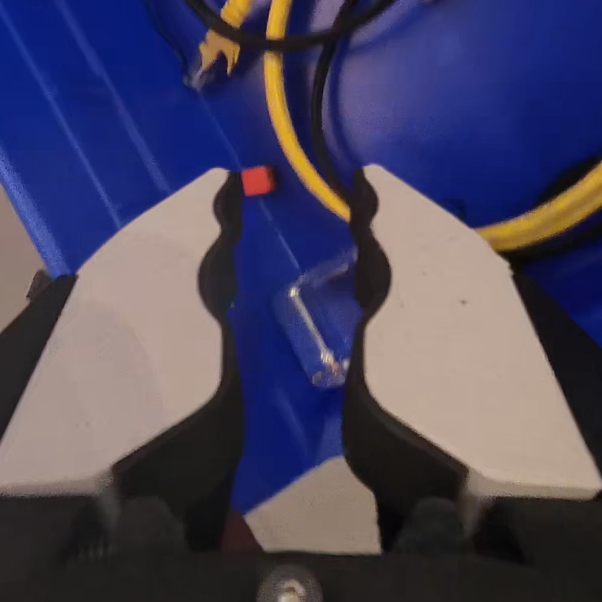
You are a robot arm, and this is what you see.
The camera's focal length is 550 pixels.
Question: Which lies at the greater depth: the spot at (313,291) or the spot at (364,298)?
Answer: The spot at (313,291)

Question: Which lies at the greater depth: the spot at (194,194) or the spot at (457,380)?
Answer: The spot at (194,194)

Question: Check whether the distance from the camera to the spot at (422,492) exceeds 40 mm. (yes/no)
Answer: Yes

Question: Estimate depth: the spot at (491,500). Give it in millimetres.
Answer: Approx. 66 mm

Question: How far does the camera sit from the spot at (131,601), in millimetres?
Answer: Approx. 53 mm

